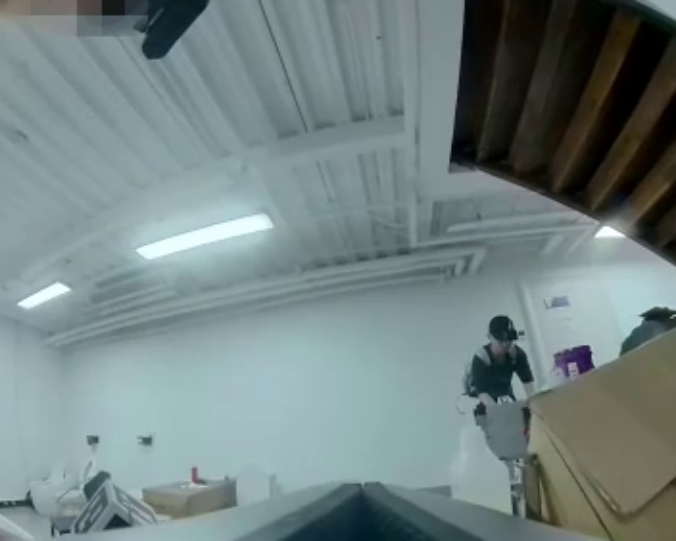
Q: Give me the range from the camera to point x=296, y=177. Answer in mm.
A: 2339mm
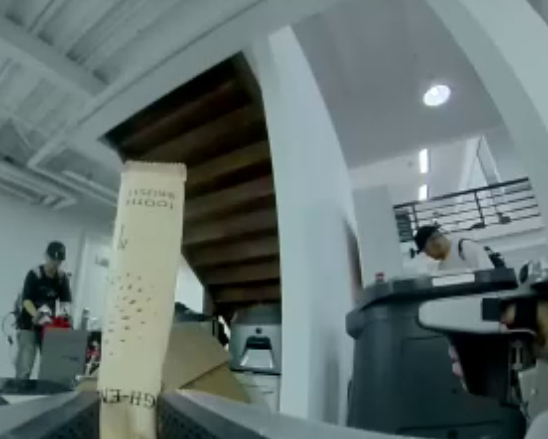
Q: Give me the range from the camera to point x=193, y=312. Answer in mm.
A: 2238mm
